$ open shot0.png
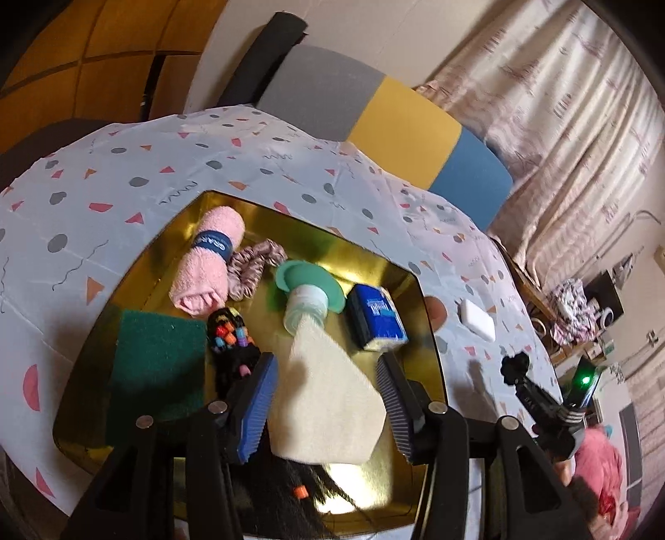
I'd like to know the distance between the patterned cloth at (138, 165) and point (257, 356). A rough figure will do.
Roughly 36 cm in a straight line.

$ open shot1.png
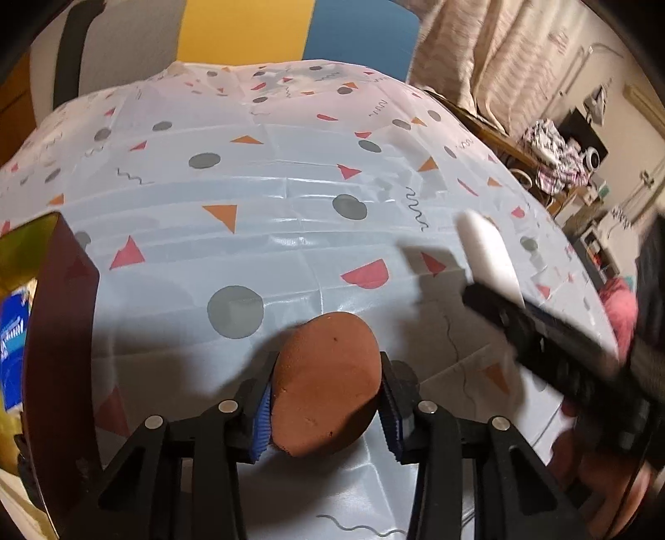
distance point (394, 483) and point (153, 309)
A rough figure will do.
They're about 16 cm apart.

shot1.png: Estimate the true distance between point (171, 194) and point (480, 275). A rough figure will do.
23 cm or so.

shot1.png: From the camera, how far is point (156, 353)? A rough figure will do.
The camera is 11 cm from point (156, 353).

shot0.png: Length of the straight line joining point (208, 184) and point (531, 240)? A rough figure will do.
~146 cm

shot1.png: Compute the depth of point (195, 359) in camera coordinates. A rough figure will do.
Point (195, 359) sits about 11 cm away.

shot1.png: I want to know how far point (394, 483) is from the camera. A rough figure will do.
The depth is 10 cm.

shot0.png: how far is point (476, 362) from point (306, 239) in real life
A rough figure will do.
Looks like 34 cm.

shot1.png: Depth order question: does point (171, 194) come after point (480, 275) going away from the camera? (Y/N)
Y

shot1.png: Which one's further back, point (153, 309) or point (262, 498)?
Point (153, 309) is farther.

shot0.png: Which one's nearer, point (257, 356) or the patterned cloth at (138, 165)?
Closer: point (257, 356)

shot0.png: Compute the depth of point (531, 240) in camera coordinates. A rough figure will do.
Close to 103 cm.

